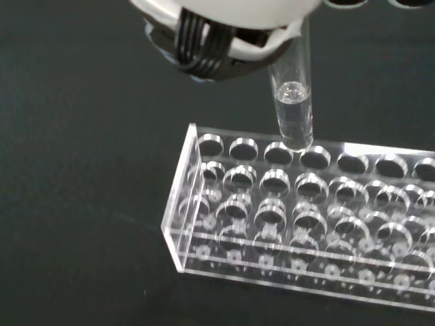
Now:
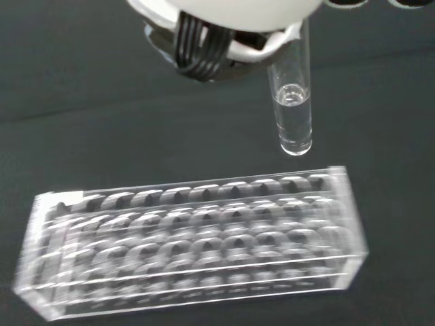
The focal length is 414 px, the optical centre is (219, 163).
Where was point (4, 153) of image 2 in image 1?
[143, 79]
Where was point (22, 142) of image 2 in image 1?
[163, 71]
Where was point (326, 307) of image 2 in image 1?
out of view
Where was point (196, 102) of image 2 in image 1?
[363, 60]
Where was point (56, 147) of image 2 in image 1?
[197, 82]
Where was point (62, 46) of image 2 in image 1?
out of view
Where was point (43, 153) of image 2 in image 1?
[184, 87]
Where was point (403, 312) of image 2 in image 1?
out of view
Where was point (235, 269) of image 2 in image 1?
[401, 269]
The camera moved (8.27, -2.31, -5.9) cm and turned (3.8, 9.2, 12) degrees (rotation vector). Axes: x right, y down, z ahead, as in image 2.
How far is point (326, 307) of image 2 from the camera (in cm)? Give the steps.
Same point in image 1: out of view, so can't triangulate
Depth ≈ 35.5 cm
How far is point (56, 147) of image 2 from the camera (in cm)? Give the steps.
Same point in image 1: (197, 82)
Lens distortion: small
With the camera's turn undone = (197, 82) rotated by (-3.8, -9.2, -12) degrees = (116, 122)
Disparity in x = 116 - 56 = 60 px
Pixels from centre = 116 - 219 = -103 px
Depth = (focal length × move right - pixels from centre × move ahead) / disparity = (414 × 8.27 - (-103) × (-5.9)) / 60 = (3423.78 - 607.7) / 60 = 2816.08 / 60 = 46.9 cm
